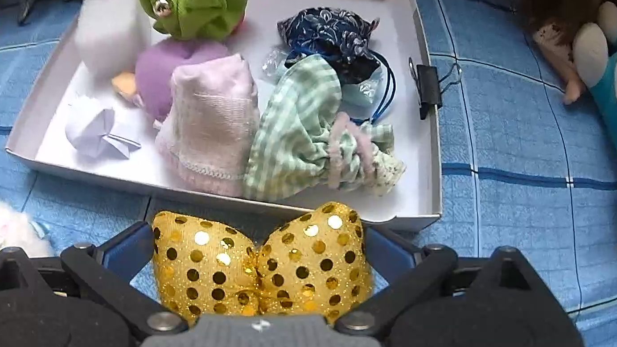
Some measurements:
To keep the white foam block seen at (110,31) from colliding with the binder clip, which sideways direction in the image should it not be moved, right or left?

right

Coming at the white foam block seen at (110,31) from the same side as the binder clip: is that the right or left in the camera image?

right

Subtracting the camera distance of the gold sequin bow from that of the binder clip, is the result negative or positive?

positive

To touch the gold sequin bow, would the camera have to travel farther than the binder clip is from it?

no

